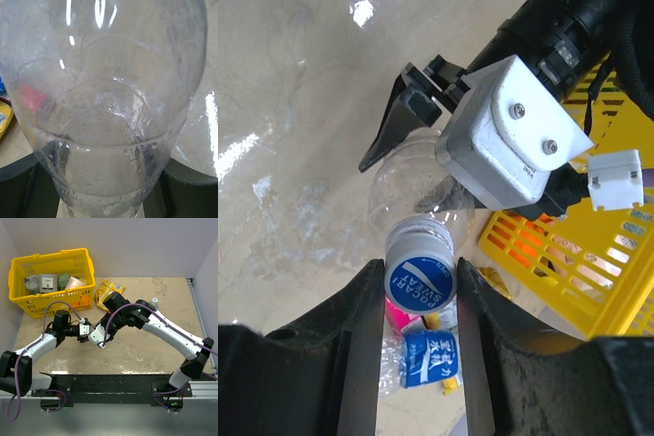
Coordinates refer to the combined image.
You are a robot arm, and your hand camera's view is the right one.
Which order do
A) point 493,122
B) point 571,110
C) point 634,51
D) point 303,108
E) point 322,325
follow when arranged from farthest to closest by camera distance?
point 571,110
point 303,108
point 634,51
point 493,122
point 322,325

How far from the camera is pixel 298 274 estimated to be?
0.393 meters

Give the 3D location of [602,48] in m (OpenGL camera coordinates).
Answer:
(0.088, 0.090, -0.193)

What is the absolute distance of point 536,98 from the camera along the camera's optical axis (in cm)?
13.7

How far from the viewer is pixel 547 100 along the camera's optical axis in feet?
0.461

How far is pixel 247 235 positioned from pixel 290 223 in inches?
1.68

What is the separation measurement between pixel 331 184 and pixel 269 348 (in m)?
0.361

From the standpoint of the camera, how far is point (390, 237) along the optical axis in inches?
5.95

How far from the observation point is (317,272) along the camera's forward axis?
40.6cm

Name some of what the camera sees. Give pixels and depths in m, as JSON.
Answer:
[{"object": "blue cap", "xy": [420, 278], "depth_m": 0.137}]

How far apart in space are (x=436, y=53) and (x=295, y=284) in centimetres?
30.3

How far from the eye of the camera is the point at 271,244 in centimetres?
36.5

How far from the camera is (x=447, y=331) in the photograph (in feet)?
1.615

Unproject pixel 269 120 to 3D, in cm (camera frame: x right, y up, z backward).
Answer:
(-15.5, 9.1, -32.7)

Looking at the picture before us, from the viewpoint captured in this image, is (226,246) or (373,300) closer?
(373,300)

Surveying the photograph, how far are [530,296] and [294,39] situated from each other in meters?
0.560

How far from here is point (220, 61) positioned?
0.955 ft
